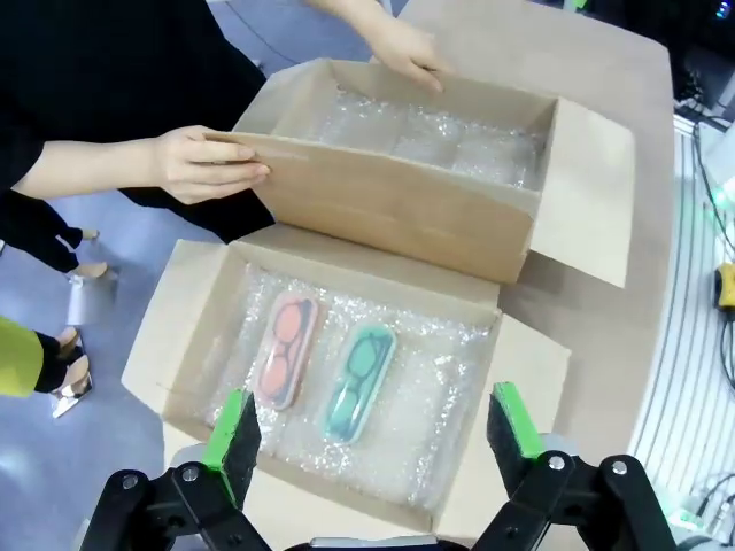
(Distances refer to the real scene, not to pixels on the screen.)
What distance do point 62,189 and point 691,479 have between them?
43.02 inches

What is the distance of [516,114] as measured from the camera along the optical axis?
0.565 meters

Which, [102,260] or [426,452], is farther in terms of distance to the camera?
[102,260]

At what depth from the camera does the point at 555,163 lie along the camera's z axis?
1.534 feet

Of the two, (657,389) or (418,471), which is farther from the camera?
(657,389)

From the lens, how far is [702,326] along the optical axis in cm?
59.4

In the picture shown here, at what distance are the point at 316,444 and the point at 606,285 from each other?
1.479 feet

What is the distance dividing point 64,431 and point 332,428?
1828 millimetres

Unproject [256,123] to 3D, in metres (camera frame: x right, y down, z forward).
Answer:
(-0.164, -0.235, 0.573)

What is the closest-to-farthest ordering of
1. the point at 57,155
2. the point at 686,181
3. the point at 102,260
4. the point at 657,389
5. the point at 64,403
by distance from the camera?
1. the point at 57,155
2. the point at 657,389
3. the point at 686,181
4. the point at 64,403
5. the point at 102,260

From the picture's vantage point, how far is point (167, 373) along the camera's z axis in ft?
1.644

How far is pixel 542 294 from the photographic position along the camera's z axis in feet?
1.752

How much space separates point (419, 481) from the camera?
1.488ft

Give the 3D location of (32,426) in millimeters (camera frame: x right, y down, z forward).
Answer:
(-1733, 750, 1560)

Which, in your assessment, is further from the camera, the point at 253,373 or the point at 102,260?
the point at 102,260

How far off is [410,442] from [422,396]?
0.191 ft

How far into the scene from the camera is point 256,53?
194.4cm

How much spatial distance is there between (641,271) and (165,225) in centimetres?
189.5

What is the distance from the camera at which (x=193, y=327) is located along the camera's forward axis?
1.678ft

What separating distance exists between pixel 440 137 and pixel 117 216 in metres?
1.930

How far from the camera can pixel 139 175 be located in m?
0.447

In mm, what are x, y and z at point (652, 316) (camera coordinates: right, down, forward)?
(405, 49, 492)

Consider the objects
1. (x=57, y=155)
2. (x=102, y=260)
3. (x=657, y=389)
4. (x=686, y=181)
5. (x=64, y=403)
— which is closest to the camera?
(x=57, y=155)
